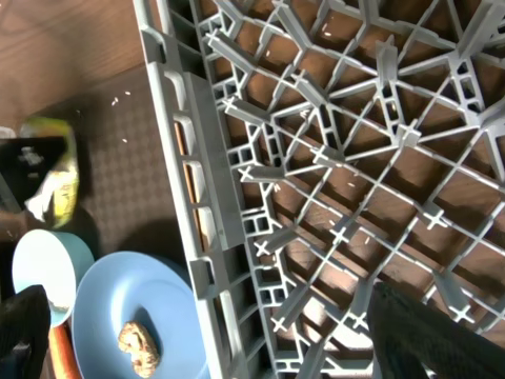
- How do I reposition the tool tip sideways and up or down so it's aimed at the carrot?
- 8.0 inches left, 12.1 inches down
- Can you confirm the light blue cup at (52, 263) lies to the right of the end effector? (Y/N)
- N
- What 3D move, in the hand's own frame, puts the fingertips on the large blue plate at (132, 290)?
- 3.7 inches left, 8.0 inches down, 9.4 inches forward
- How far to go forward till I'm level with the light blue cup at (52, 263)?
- about 11.2 inches
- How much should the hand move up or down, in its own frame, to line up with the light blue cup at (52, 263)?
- 7.9 inches down
